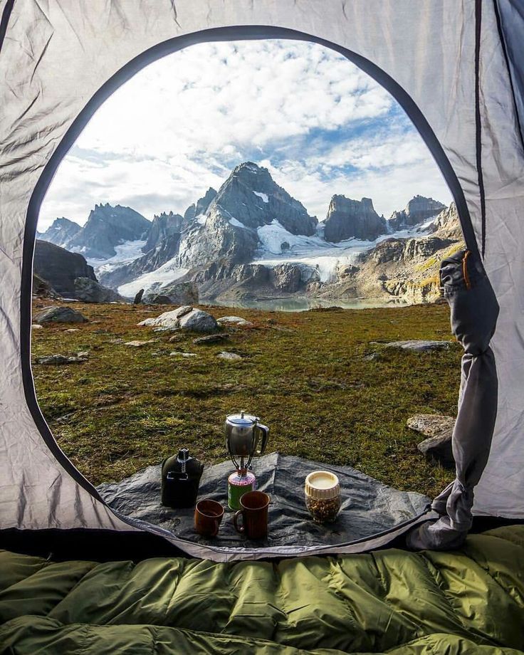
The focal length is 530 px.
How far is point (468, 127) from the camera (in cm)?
166.8
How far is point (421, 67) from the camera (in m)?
1.655
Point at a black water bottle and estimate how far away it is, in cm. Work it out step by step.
Location: (181, 480)
Opposite edges: (176, 507), (185, 448)
Apparent span = √((185 - 176)² + (507 - 448)²) = 60 px
True span ≈ 21.9 cm
Distance from the camera = focal length · true span / apparent span = 530 · 21.9 / 60 = 193.4 cm
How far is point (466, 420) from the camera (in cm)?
157.8
